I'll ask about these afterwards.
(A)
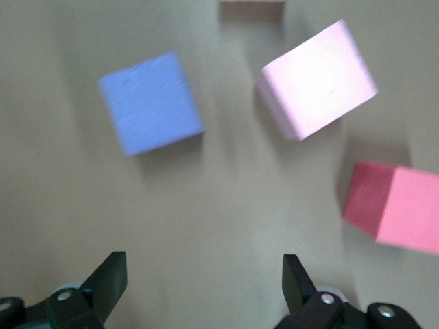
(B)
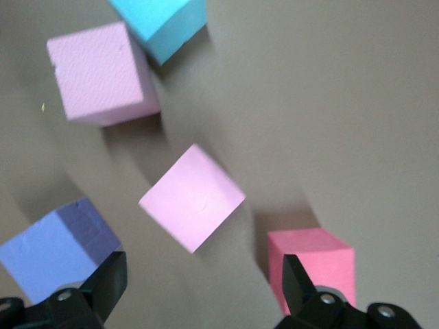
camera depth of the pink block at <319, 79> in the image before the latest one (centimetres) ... 19.1
